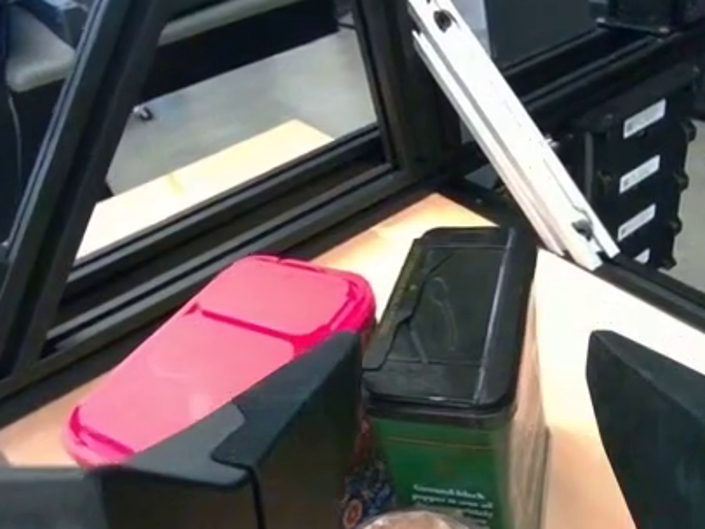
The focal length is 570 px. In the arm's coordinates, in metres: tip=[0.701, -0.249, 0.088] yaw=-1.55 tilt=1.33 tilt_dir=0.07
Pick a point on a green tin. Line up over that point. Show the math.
Green tin: at (453, 373)
Where the gripper would land: (474, 363)
Offset right in the picture ≈ -0.004 m
Offset up in the picture ≈ -0.002 m
Picture right, in the arm's axes = (cos(yaw), sin(yaw)) = (cos(-1.55), sin(-1.55)) = (0.021, -1.000)
Picture up, in the arm's axes = (-sin(yaw), cos(yaw)) = (1.000, 0.021)
Move = offset right × picture right + offset up × picture up = -0.004 × (0.021, -1.000) + (-0.002) × (1.000, 0.021) = (-0.002, 0.004) m
Goal = tip + move = (0.701, -0.249) + (-0.002, 0.004) = (0.699, -0.245) m
Length of the move = √((-0.002)² + 0.004²) = 0.004 m
Lined up before moving (within 0.02 m)? 0.004 < 0.02, so yes
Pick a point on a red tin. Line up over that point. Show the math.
Red tin: at (216, 364)
Where the gripper would land: (474, 363)
Offset right in the picture ≈ -0.058 m
Offset up in the picture ≈ 0.012 m
Picture right, in the arm's axes = (cos(yaw), sin(yaw)) = (cos(-1.55), sin(-1.55)) = (0.021, -1.000)
Picture up, in the arm's axes = (-sin(yaw), cos(yaw)) = (1.000, 0.021)
Move = offset right × picture right + offset up × picture up = -0.058 × (0.021, -1.000) + 0.012 × (1.000, 0.021) = (0.011, 0.058) m
Goal = tip + move = (0.701, -0.249) + (0.011, 0.058) = (0.712, -0.191) m
Length of the move = √(0.011² + 0.058²) = 0.059 m
Lined up before moving (within 0.02 m)? 0.059 ≥ 0.02, so no
